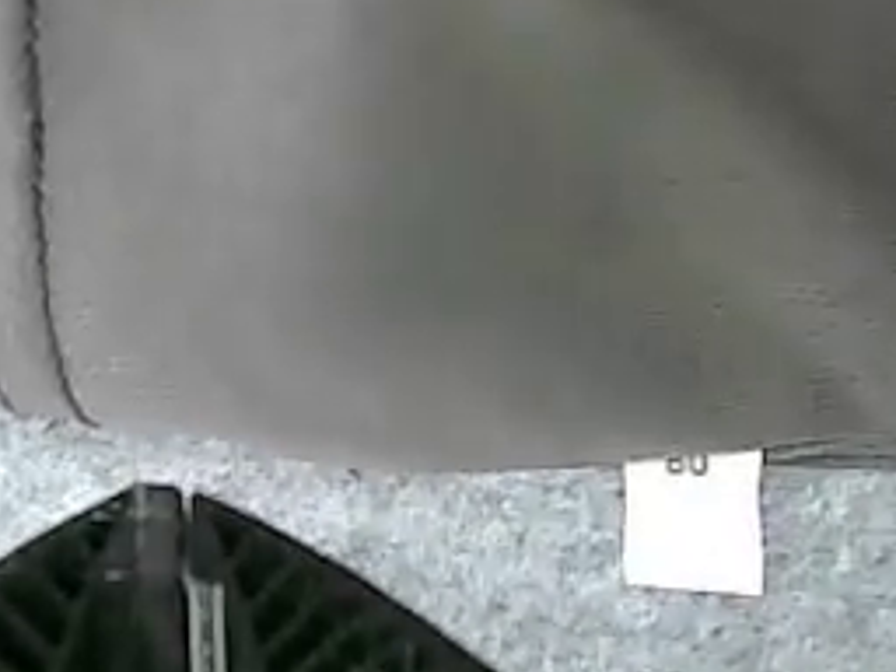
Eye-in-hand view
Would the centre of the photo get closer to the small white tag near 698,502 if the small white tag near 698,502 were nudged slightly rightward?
no
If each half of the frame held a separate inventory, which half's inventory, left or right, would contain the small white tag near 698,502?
right
